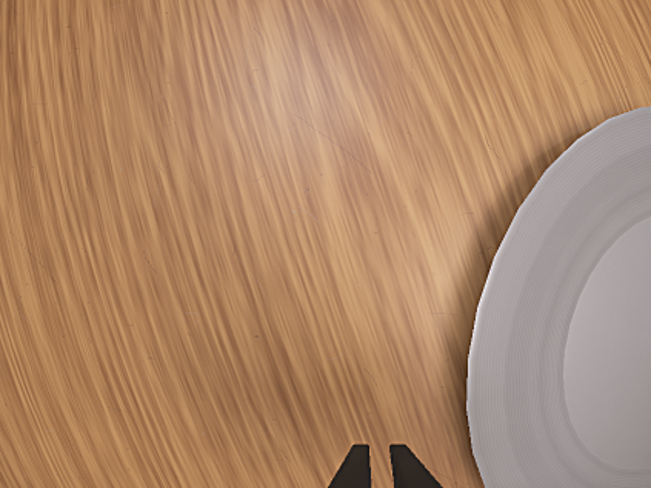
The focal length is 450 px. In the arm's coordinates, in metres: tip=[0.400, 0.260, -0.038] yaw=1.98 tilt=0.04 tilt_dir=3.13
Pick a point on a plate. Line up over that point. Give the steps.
Plate: pixel (637, 334)
Going straight down, the gripper lands at: (374, 417)
Gap right in the image ≈ 0.134 m
Gap up in the image ≈ 0.035 m
Image right, in the arm's axes = (cos(yaw), sin(yaw)) = (cos(1.98), sin(1.98)) = (-0.398, 0.917)
Image up, in the arm's axes = (-sin(yaw), cos(yaw)) = (-0.917, -0.398)
Move = gap right × image right + gap up × image up = 0.134 × (-0.398, 0.917) + 0.035 × (-0.917, -0.398) = (-0.085, 0.109) m
Target = tip + move = (0.400, 0.260) + (-0.085, 0.109) = (0.315, 0.369) m
Distance to move = √((-0.085)² + 0.109²) = 0.138 m
Already lined up (within 0.02 m)? 0.138 ≥ 0.02, so no
